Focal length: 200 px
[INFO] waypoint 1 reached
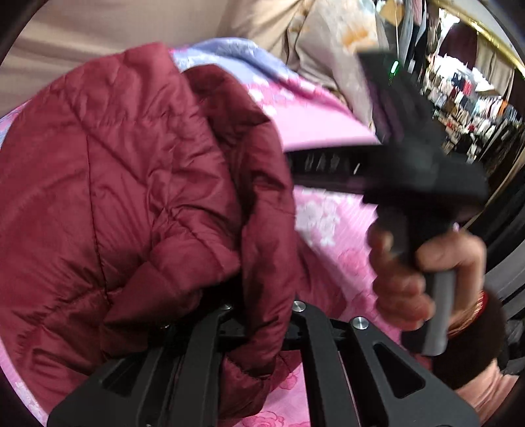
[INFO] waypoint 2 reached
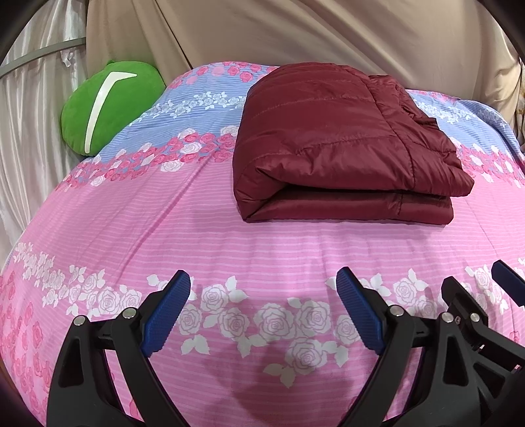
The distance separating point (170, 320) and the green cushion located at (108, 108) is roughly sixty-two centimetres.
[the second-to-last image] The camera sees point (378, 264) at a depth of eleven centimetres.
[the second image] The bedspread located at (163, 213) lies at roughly twenty-one centimetres from the camera.
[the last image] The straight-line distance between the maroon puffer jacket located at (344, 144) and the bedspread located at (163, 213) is nineteen centimetres.
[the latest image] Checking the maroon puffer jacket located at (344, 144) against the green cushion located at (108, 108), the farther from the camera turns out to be the green cushion.
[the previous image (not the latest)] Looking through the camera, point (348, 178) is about nine centimetres away.
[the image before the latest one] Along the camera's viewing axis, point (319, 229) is twenty-three centimetres out.
